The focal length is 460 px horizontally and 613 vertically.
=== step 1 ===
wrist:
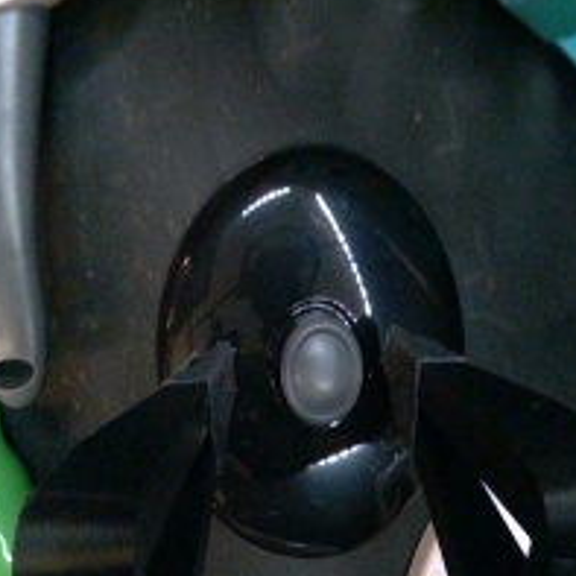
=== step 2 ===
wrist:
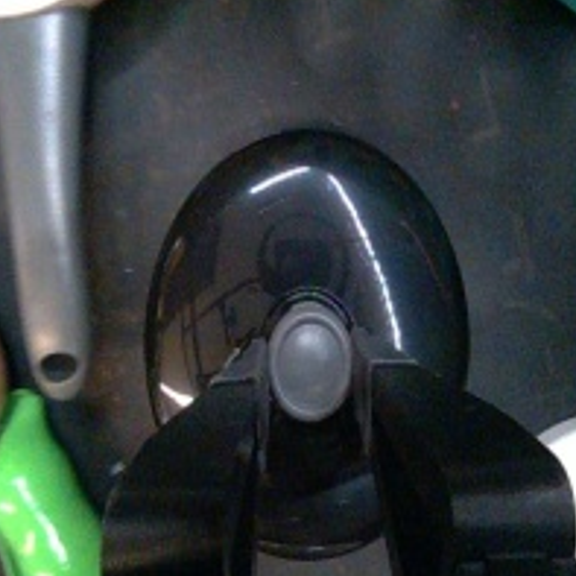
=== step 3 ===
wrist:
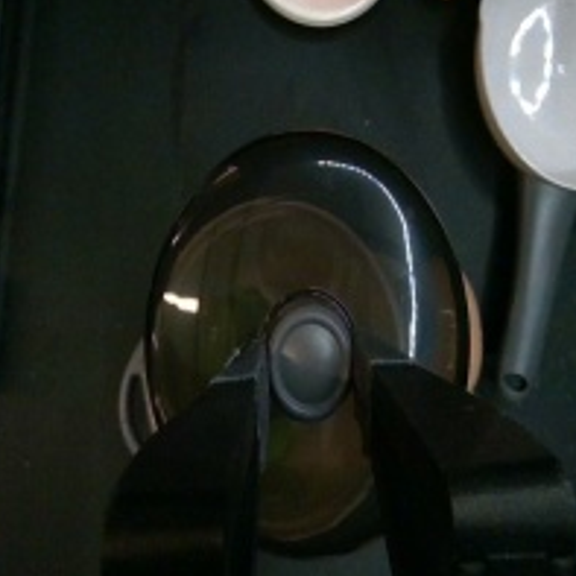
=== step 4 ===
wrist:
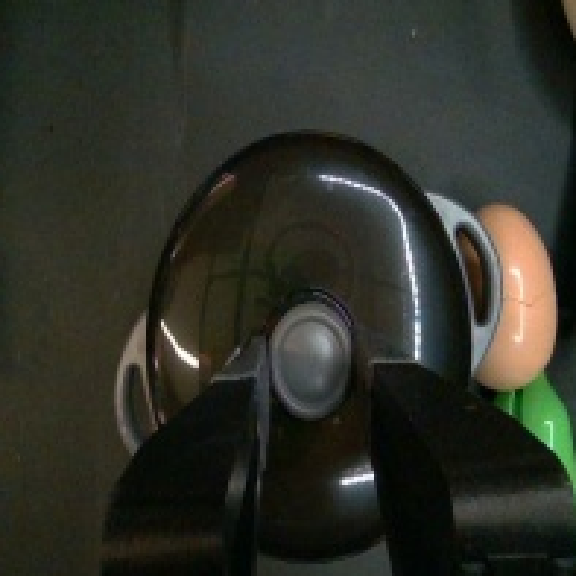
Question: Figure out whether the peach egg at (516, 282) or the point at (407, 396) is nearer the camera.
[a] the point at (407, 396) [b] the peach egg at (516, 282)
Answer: [a]

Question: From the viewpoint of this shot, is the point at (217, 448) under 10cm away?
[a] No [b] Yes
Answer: [b]

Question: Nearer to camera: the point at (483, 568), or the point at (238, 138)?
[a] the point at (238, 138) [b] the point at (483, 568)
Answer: [b]

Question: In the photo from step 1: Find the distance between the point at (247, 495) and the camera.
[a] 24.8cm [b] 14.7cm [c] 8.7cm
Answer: [b]

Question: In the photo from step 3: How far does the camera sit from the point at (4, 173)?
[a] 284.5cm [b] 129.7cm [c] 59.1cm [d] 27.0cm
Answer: [d]

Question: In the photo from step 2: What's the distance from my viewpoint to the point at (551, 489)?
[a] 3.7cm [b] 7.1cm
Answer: [b]

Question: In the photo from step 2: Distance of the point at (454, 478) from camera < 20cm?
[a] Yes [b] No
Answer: [a]

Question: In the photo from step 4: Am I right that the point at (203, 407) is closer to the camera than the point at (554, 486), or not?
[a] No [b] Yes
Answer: [a]

